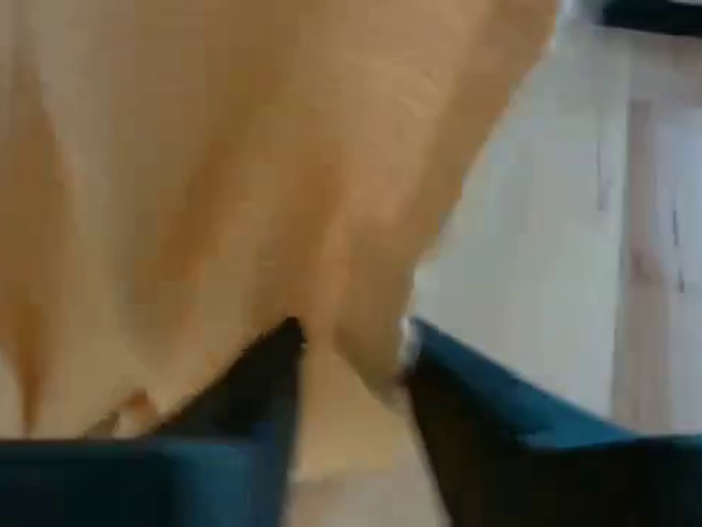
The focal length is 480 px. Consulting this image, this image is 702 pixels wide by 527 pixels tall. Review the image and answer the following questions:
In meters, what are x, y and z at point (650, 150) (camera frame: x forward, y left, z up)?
(0.280, -0.170, 0.065)

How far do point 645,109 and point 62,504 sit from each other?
0.351m

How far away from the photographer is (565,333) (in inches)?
8.61

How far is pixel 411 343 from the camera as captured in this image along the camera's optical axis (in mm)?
94

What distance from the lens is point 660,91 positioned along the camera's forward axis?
0.308 m

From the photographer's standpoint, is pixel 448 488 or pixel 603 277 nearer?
pixel 448 488

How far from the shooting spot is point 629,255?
0.241 meters

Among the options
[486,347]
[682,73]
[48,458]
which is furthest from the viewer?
[682,73]

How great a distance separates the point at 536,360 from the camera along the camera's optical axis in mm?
211

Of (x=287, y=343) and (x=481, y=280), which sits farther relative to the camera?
(x=481, y=280)

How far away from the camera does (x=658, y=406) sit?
200mm

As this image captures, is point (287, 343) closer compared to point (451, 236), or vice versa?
point (287, 343)

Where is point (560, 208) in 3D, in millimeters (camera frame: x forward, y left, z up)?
(258, -111, 29)

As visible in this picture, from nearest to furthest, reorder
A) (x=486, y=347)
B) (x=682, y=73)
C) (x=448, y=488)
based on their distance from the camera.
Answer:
(x=448, y=488) < (x=486, y=347) < (x=682, y=73)

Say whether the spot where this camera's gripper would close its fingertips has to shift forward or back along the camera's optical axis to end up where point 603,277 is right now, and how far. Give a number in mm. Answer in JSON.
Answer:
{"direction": "forward", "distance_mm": 125}

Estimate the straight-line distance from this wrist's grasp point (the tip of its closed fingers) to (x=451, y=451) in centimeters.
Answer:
3.8

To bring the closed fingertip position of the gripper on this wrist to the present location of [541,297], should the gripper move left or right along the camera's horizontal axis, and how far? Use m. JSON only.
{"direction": "right", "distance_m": 0.086}

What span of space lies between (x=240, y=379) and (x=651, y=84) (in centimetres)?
34.3

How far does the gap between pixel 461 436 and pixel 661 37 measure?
1.230ft

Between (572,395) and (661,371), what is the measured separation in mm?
41

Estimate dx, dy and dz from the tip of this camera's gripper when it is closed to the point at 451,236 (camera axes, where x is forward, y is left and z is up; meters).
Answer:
(0.139, -0.047, 0.033)

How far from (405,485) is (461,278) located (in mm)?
99

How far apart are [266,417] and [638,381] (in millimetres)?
197

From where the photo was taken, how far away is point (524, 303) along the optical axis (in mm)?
227

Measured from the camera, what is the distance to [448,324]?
0.221 metres

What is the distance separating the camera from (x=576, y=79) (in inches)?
12.40

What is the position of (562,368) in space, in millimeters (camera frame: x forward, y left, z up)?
(209, -90, -45)
